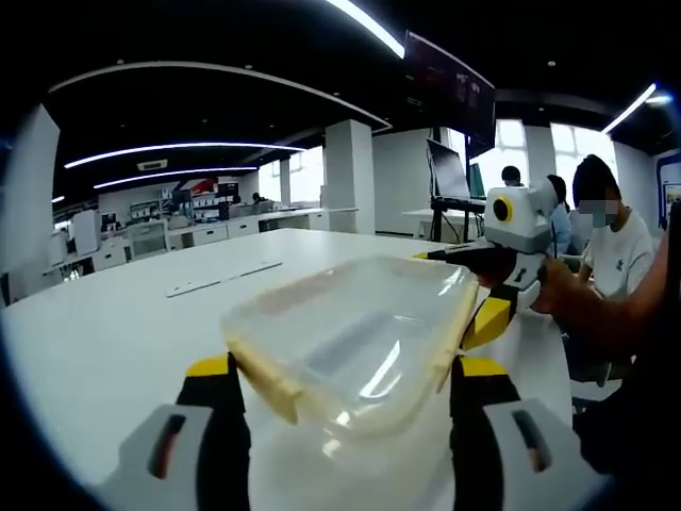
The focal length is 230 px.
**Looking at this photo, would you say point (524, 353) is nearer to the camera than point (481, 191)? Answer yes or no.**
yes

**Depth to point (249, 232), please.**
2.38 m

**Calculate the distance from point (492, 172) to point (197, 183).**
7.73 m

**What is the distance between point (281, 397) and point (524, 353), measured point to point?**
0.23 m

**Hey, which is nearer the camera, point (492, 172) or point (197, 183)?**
point (492, 172)

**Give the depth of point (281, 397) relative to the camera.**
0.08 m

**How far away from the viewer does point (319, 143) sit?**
5.25 m

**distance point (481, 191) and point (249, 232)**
2.31 m

